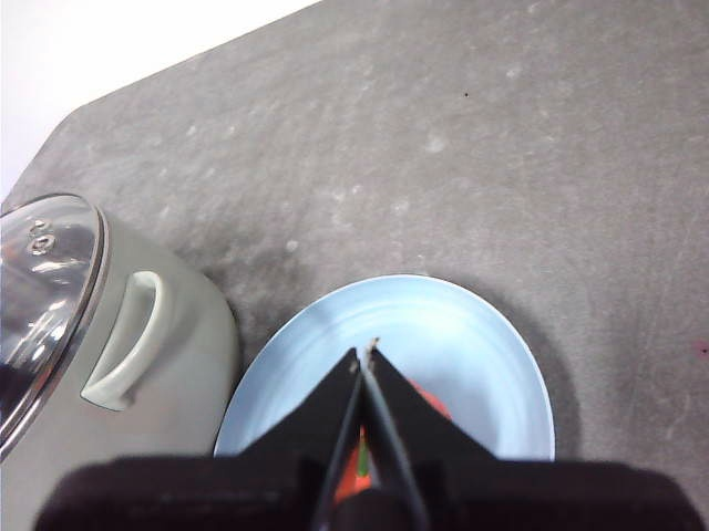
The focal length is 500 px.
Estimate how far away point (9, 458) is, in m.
0.224
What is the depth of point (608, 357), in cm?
25.7
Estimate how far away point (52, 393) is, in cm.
23.6
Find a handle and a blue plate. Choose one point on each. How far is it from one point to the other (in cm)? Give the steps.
Handle: at (146, 292), depth ~ 28.2 cm
Blue plate: at (444, 336), depth ~ 30.2 cm
Offset in the image plane ~ 17.3 cm
Depth offset = 30.2 - 28.2 = 2.0 cm
Straight-line distance = sqrt(offset in the image plane**2 + depth offset**2) = sqrt(17.3**2 + 2.0**2) = 17.4 cm
